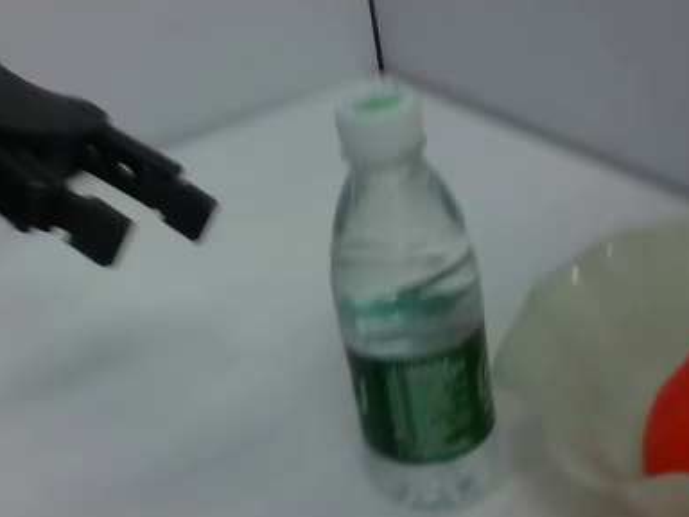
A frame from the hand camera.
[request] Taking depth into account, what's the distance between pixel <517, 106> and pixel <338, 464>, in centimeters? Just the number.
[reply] 38.5
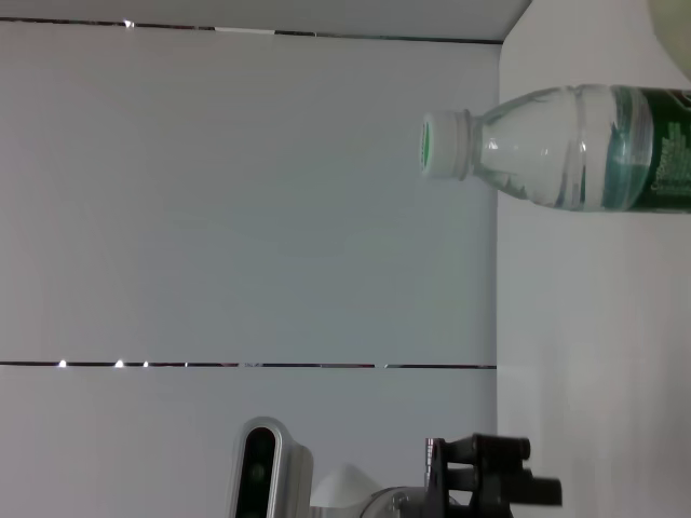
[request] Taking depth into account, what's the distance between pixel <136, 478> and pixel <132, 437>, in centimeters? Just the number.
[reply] 4.6
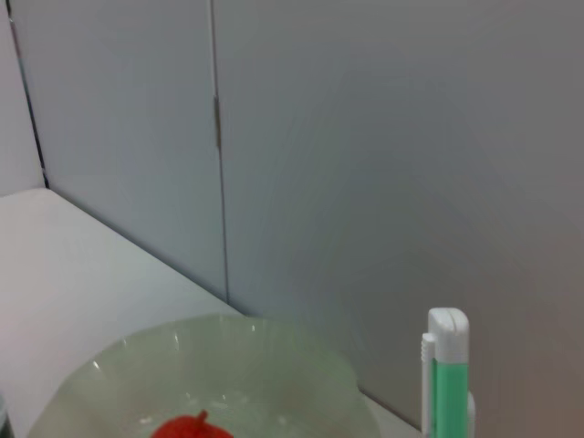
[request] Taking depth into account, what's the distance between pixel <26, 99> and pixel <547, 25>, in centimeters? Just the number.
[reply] 68.7
